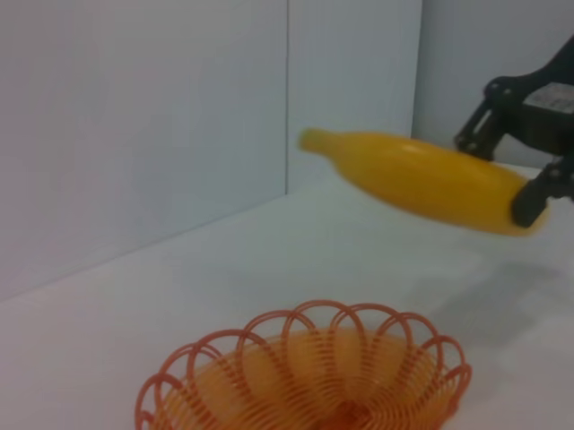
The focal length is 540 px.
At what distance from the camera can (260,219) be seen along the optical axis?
626mm

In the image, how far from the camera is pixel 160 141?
1.711ft

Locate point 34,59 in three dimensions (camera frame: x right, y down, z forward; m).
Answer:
(-0.183, -0.118, 0.411)

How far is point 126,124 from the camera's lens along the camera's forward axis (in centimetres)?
48.7

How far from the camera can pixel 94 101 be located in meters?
0.46

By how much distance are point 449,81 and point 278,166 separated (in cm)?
39.1

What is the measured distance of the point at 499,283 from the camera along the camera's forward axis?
47.5cm

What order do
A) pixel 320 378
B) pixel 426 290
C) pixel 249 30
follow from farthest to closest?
pixel 249 30
pixel 426 290
pixel 320 378

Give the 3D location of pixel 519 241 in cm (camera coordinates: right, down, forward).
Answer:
(24.3, 2.4, 56.1)

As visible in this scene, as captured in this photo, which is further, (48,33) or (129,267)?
(129,267)

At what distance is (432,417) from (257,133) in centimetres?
40.6

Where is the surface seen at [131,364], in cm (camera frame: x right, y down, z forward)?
(-10.0, 9.9, 36.9)

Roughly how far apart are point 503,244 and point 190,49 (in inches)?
14.34

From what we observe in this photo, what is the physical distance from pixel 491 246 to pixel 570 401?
0.776ft

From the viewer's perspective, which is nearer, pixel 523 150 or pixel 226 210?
pixel 226 210

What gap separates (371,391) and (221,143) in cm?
34.7

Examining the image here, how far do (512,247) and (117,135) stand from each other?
0.39m

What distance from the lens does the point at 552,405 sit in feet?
1.07

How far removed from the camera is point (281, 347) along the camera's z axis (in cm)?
31.9

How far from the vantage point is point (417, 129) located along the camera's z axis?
95.8 cm

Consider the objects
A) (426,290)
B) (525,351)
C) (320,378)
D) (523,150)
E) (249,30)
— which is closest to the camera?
(320,378)

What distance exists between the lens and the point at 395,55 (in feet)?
2.74

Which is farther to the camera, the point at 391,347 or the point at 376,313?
the point at 376,313
